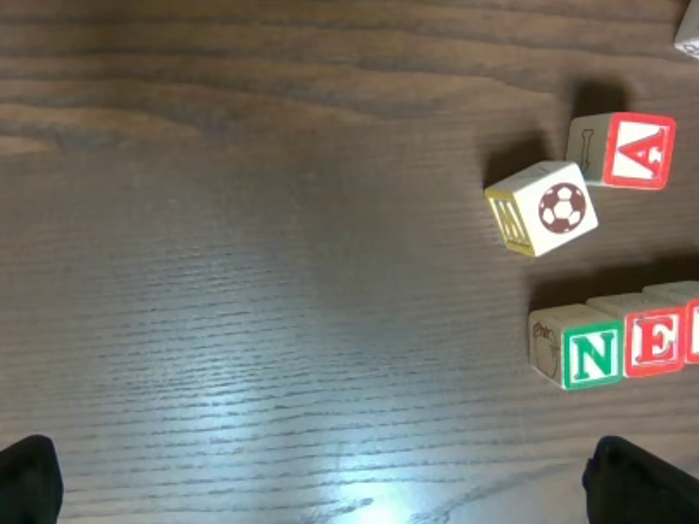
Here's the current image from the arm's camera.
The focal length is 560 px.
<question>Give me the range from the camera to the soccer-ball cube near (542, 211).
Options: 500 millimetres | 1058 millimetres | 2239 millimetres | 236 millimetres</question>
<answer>236 millimetres</answer>
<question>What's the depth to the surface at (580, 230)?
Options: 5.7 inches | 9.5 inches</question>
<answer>9.5 inches</answer>
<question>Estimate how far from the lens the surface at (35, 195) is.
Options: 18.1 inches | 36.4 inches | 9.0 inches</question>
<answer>9.0 inches</answer>
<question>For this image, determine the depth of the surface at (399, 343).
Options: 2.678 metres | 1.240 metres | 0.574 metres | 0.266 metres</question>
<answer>0.266 metres</answer>
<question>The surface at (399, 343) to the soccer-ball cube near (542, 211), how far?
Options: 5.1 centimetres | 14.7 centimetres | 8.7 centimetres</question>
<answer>8.7 centimetres</answer>
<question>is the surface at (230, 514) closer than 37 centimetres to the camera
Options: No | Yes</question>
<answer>Yes</answer>
